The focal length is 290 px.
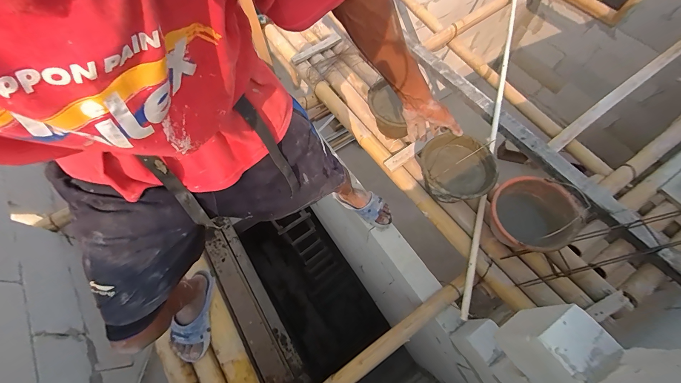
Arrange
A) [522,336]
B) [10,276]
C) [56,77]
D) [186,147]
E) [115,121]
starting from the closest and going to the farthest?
[56,77] < [115,121] < [186,147] < [522,336] < [10,276]

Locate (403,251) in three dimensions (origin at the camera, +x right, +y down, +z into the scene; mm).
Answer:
(246, 234, 1128)

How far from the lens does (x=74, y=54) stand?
0.170 meters

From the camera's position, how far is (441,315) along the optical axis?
1013 millimetres

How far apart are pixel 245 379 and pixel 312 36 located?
1.507m

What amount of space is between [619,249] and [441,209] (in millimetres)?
584

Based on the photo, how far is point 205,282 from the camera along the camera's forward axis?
93.8 cm

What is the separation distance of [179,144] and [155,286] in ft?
1.081

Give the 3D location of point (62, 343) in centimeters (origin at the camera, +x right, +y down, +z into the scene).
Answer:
(-89.3, 48.8, 92.7)

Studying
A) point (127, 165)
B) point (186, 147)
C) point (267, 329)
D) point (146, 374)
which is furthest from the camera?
point (267, 329)

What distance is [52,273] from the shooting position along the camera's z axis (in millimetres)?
1036

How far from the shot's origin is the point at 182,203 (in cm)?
48.1

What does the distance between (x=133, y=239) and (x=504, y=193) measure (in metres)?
1.071

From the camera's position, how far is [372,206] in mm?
1159

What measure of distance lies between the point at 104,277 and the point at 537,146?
4.277 ft

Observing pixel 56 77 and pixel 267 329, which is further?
pixel 267 329

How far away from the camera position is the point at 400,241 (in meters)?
1.146

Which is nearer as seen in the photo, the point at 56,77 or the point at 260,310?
the point at 56,77

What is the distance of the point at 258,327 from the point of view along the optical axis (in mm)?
2289

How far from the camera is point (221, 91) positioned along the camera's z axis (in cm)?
32.8

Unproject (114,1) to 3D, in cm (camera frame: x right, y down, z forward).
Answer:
(-12.7, -10.6, 16.1)

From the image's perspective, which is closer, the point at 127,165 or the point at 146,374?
the point at 127,165

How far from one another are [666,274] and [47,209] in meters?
2.247
